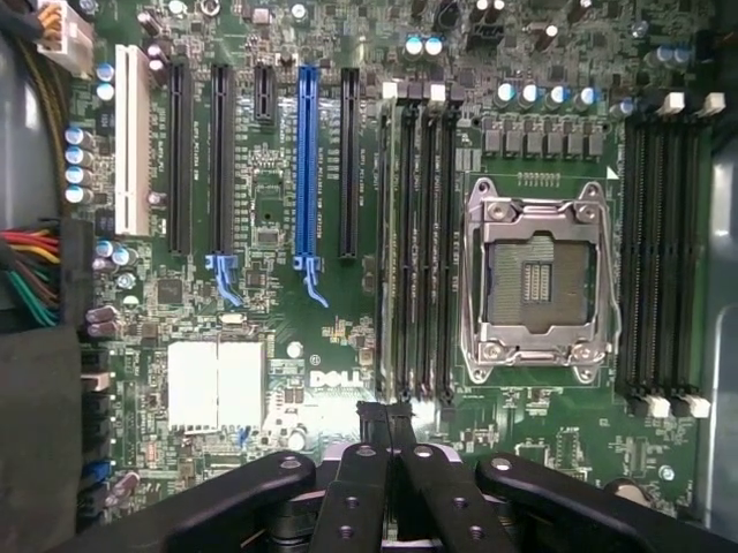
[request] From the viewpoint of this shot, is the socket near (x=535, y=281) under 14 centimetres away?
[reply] no
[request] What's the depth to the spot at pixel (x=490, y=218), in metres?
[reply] 0.222 metres
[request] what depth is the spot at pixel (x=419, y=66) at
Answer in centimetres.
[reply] 22.4 centimetres
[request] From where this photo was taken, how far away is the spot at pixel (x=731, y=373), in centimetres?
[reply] 22.2 centimetres
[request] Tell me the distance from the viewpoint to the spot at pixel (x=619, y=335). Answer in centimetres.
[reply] 22.6 centimetres
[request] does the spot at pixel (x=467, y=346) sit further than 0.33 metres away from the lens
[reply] no
